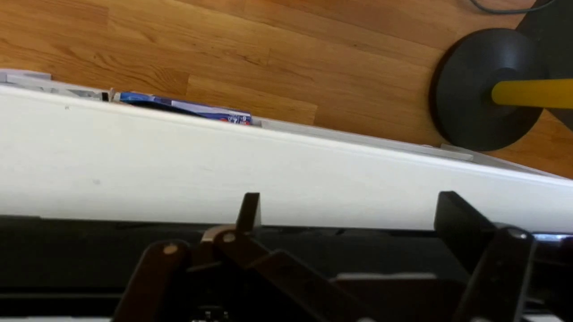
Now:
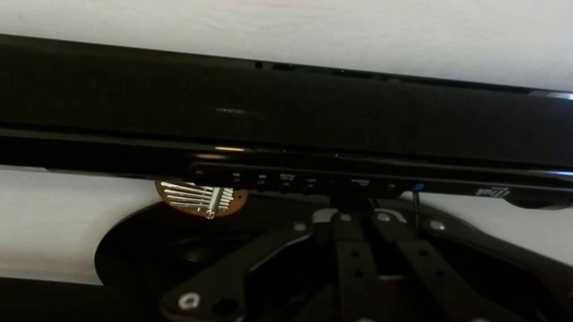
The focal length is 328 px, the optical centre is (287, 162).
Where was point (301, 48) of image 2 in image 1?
hidden
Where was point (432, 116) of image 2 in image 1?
[342, 259]
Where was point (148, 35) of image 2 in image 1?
[149, 207]
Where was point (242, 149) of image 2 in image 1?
hidden
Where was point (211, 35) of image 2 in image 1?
[193, 204]
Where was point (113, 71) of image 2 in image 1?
[127, 244]
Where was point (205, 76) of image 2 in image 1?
[189, 242]
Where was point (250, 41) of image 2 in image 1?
[220, 206]
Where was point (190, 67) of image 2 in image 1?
[178, 236]
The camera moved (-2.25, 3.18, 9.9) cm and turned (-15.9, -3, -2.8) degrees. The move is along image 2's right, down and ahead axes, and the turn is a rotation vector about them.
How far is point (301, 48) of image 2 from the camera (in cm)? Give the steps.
Same point in image 1: hidden, so can't triangulate
Estimated depth ≈ 21.9 cm
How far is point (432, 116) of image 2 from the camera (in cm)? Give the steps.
Same point in image 1: (342, 259)
Lens distortion: small
Without the rotation = (342, 259) rotated by (15.9, 3, 2.8) degrees = (355, 169)
Shift in x = 355 − 432 = -77 px
Pixels from centre = 355 − 287 = 68 px
Depth = (focal length × move right − pixels from centre × move ahead) / shift = (328 × (-2.25) − 68 × 9.9) / (-77) = (-738 − 673.2) / (-77) = -1411.2 / (-77) = 18.3 cm
